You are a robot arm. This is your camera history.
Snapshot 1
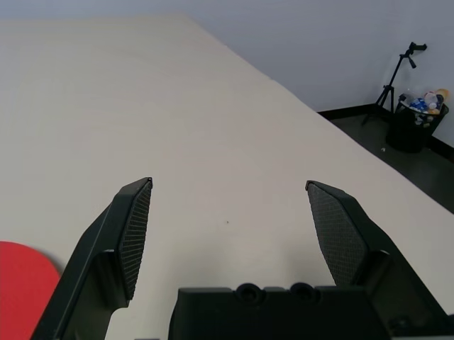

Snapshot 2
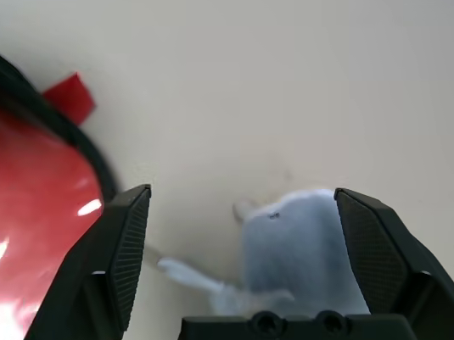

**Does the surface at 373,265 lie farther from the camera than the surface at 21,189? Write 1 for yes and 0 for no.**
0

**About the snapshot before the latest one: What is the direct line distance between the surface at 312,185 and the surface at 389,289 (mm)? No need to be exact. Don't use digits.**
fifty-seven millimetres

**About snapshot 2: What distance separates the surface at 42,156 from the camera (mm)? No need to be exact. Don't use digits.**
two hundred fifteen millimetres

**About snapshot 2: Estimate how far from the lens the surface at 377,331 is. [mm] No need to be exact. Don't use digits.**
sixty-one millimetres

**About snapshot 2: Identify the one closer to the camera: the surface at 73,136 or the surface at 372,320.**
the surface at 372,320

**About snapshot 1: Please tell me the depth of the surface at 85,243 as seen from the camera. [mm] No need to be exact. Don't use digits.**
eighty-three millimetres

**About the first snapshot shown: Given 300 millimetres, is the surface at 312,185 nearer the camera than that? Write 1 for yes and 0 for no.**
1

